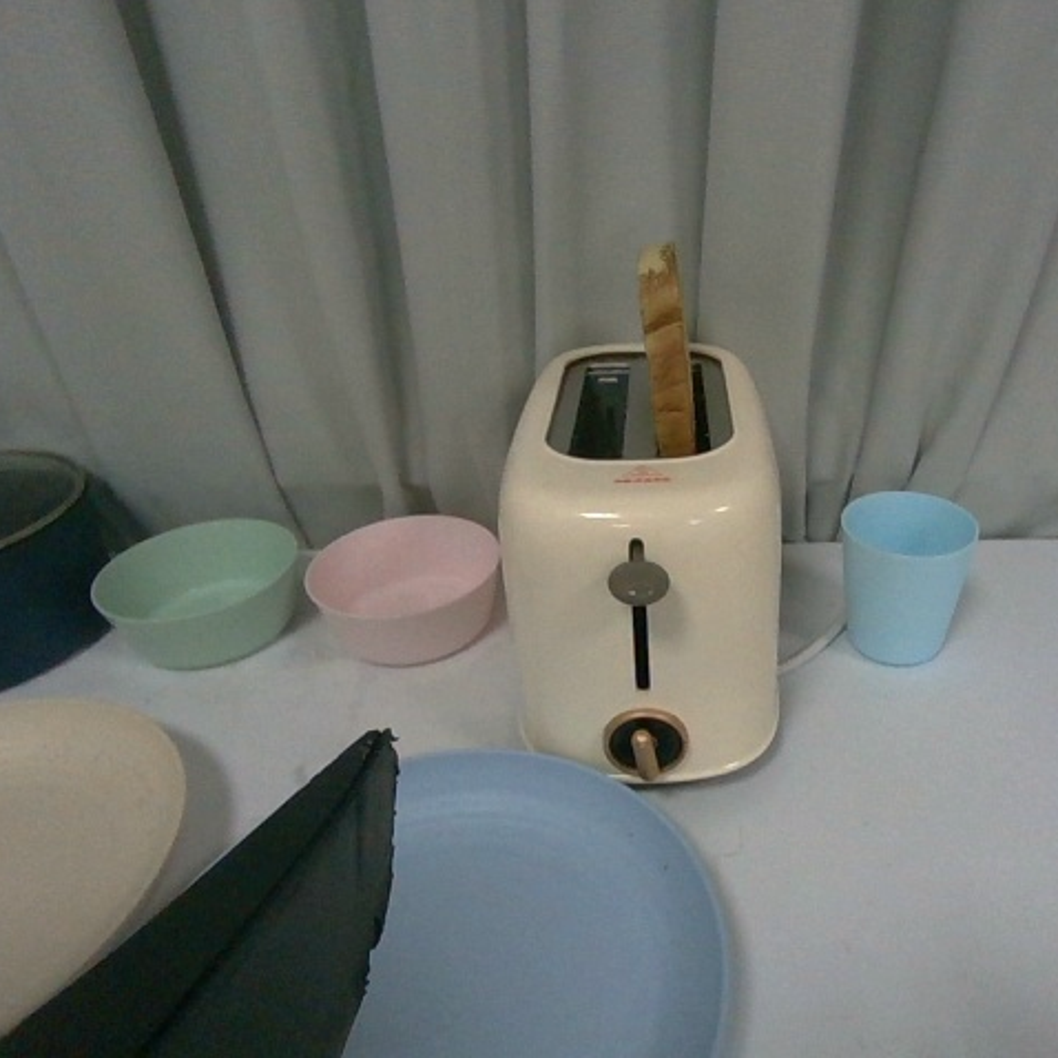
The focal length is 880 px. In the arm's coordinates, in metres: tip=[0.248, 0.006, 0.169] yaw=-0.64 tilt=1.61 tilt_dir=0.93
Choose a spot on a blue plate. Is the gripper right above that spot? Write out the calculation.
Blue plate: at (541, 917)
Where the gripper would land: below the picture
Offset right in the picture ≈ -0.063 m
Offset up in the picture ≈ 0.178 m
Picture right, in the arm's axes = (cos(yaw), sin(yaw)) = (cos(-0.64), sin(-0.64)) = (0.802, -0.597)
Picture up, in the arm's axes = (-sin(yaw), cos(yaw)) = (0.597, 0.802)
Move = offset right · picture right + offset up · picture up = -0.063 · (0.802, -0.597) + 0.178 · (0.597, 0.802) = (0.056, 0.180) m
Target = tip + move = (0.248, 0.006) + (0.056, 0.180) = (0.304, 0.186) m
Distance to move = √(0.056² + 0.180²) = 0.189 m
Lined up (within 0.02 m)? 0.189 ≥ 0.02, so no
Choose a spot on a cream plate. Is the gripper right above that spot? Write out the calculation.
Cream plate: at (43, 837)
Where the gripper would land: below the picture
Offset right in the picture ≈ -0.303 m
Offset up in the picture ≈ 0.221 m
Picture right, in the arm's axes = (cos(yaw), sin(yaw)) = (cos(-0.64), sin(-0.64)) = (0.802, -0.597)
Picture up, in the arm's axes = (-sin(yaw), cos(yaw)) = (0.597, 0.802)
Move = offset right · picture right + offset up · picture up = -0.303 · (0.802, -0.597) + 0.221 · (0.597, 0.802) = (-0.111, 0.358) m
Target = tip + move = (0.248, 0.006) + (-0.111, 0.358) = (0.137, 0.364) m
Distance to move = √((-0.111)² + 0.358²) = 0.375 m
Lined up (within 0.02 m)? 0.375 ≥ 0.02, so no
